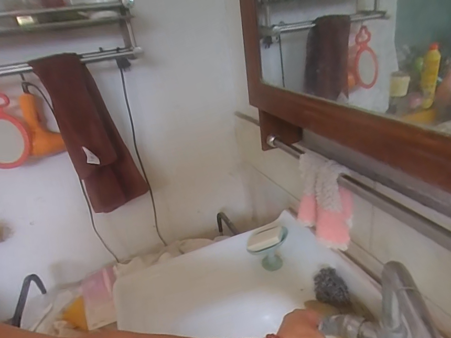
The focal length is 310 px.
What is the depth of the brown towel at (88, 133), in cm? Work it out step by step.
Edge pixels: (49, 55), (123, 203)
Actual size ≈ 39.0 cm
Size in pixels = √((123 - 49)² + (203 - 55)²) = 165 px
Depth = focal length · actual size / size in pixels = 310 · 39.0 / 165 = 73.3 cm
